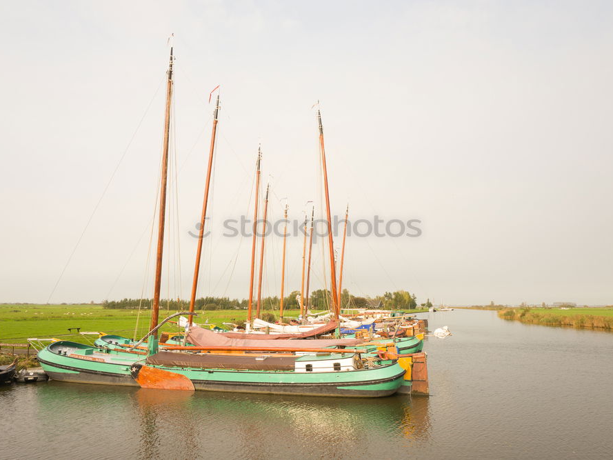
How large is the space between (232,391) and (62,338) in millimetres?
28541

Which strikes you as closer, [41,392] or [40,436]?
[40,436]

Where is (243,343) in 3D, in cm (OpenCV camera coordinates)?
(-493, 885, 3139)

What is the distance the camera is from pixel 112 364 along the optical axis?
29.1m

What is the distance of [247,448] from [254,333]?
22.2m

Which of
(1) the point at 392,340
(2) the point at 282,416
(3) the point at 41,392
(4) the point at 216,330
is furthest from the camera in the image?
(4) the point at 216,330

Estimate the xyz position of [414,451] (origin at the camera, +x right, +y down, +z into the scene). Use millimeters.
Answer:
(4841, 9919, 18138)

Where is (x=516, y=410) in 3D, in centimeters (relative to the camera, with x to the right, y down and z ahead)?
(1293, 1109, 2497)

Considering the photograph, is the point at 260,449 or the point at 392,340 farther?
the point at 392,340

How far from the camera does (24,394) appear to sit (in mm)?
26581

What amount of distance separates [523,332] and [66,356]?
75727 mm

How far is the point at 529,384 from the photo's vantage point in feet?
105

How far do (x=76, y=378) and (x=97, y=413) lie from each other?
836cm

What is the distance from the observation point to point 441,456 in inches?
693

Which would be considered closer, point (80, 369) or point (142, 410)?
point (142, 410)

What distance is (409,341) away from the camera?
1628 inches

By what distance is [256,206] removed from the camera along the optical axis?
4907 centimetres

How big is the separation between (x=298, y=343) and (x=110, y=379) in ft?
45.4

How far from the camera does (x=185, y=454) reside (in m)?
17.5

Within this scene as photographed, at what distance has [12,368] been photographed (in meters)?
28.7

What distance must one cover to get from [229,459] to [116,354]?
1914 cm

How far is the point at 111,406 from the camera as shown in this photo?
2445 centimetres

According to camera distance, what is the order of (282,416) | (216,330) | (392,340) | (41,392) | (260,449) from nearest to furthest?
(260,449)
(282,416)
(41,392)
(392,340)
(216,330)
